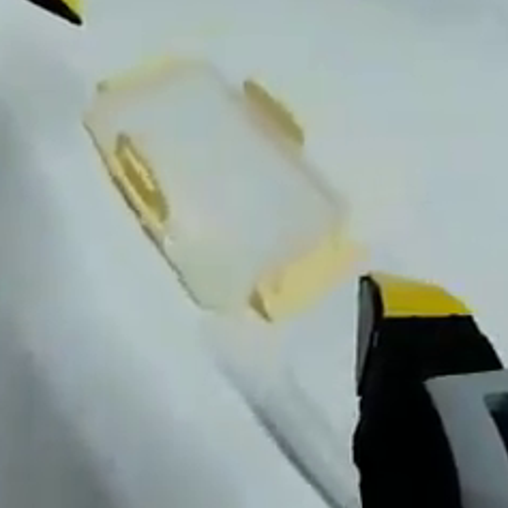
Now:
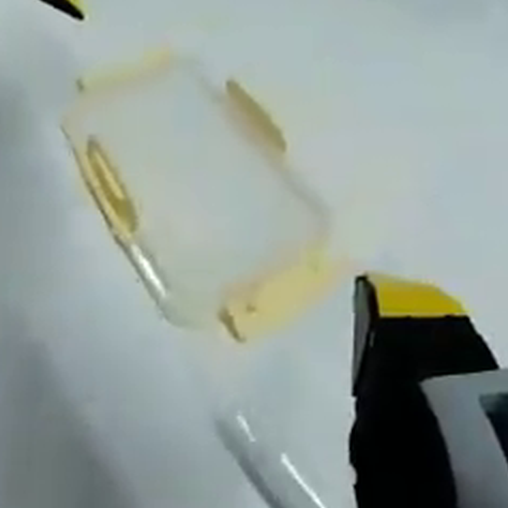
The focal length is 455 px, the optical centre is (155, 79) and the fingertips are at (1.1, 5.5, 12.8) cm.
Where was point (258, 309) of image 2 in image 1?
[282, 292]
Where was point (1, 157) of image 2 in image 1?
out of view
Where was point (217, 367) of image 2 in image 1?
[245, 346]
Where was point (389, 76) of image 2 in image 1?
[393, 77]
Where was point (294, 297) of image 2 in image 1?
[315, 279]
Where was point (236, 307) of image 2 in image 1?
[265, 289]
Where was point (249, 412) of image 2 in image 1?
[278, 387]
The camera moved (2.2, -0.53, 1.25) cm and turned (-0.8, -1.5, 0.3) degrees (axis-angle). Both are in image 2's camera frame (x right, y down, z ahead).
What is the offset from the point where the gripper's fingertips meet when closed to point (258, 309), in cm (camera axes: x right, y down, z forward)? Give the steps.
Same point in image 1: (282, 292)
Lens distortion: too large to triangulate
Depth: about 19.5 cm
Right of the camera: about 4.9 cm
Down from the camera: about 11.1 cm
Offset = (right, down, depth) - fingertips = (4.9, 11.1, 19.5) - (1.1, 5.5, 12.8) = (3.8, 5.6, 6.7) cm
Between the fingers? no
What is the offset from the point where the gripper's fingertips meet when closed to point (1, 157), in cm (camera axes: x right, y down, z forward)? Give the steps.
Same point in image 1: out of view, so can't triangulate
Depth: about 28.2 cm
Right of the camera: about -10.1 cm
Down from the camera: about 5.1 cm
Offset = (right, down, depth) - fingertips = (-10.1, 5.1, 28.2) - (1.1, 5.5, 12.8) = (-11.2, -0.4, 15.4) cm
Between the fingers? no
